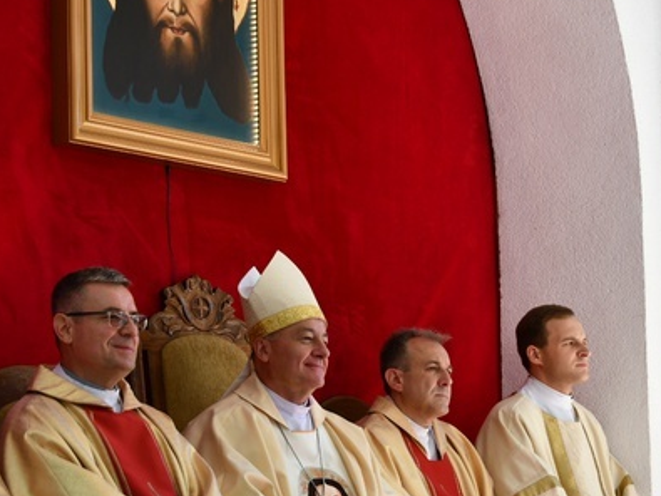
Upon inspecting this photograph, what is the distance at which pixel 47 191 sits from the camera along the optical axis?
563 centimetres

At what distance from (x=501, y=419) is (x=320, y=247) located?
100 centimetres

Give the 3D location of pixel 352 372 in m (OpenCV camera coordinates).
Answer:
(0.09, 0.50, 6.92)

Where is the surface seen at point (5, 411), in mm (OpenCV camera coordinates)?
(-956, 481, 5061)

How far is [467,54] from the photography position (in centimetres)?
788

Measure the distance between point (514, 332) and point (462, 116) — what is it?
1004mm

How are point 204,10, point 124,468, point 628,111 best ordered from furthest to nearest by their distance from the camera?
point 628,111, point 204,10, point 124,468

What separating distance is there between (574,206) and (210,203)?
6.96 feet

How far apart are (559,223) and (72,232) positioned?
279 cm

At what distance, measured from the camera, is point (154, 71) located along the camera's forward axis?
5.99 meters

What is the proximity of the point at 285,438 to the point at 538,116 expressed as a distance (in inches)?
105

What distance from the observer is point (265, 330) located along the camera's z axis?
578 centimetres

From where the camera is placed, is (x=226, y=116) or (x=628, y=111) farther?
(x=628, y=111)

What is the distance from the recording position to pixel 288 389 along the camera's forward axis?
19.1 feet

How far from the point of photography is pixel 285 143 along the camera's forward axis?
6557mm

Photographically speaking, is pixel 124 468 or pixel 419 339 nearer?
pixel 124 468

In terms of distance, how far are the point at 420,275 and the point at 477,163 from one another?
75cm

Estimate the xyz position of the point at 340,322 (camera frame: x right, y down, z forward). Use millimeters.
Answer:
(40, 297, 6870)

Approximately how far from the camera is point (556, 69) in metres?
7.75

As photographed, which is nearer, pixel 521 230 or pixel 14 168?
pixel 14 168

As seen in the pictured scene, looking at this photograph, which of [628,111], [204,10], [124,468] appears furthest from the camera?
[628,111]

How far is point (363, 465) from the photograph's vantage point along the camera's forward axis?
19.5ft

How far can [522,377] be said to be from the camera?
770cm
